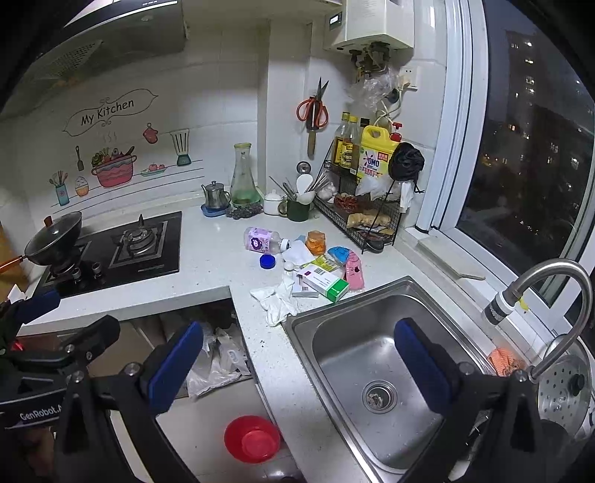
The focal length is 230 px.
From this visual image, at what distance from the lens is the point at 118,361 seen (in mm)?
499

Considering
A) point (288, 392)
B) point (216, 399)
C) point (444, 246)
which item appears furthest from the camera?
point (216, 399)

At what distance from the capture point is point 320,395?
0.290 metres

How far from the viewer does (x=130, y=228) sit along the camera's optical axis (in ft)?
2.276

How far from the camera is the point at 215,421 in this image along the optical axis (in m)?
0.802

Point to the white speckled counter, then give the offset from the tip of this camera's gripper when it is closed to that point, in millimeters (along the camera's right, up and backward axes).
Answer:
(208, 260), offset (-243, 23, -461)

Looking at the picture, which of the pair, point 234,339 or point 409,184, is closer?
point 409,184

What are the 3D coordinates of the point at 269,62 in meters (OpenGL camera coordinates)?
(-0.093, 0.627, -0.543)

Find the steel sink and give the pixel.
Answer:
[376, 357]

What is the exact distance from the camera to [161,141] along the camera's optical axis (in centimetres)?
67.1

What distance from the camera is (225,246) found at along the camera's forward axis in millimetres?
653

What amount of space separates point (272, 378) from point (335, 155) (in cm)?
72.3

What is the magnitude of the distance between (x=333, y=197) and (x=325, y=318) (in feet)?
1.741

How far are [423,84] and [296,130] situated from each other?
463mm

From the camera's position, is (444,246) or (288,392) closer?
(288,392)

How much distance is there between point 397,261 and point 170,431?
1211 millimetres

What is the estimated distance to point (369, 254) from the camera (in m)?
0.661

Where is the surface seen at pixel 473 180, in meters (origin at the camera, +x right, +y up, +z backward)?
(0.477, 0.203, -0.459)

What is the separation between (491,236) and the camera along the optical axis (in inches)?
17.90
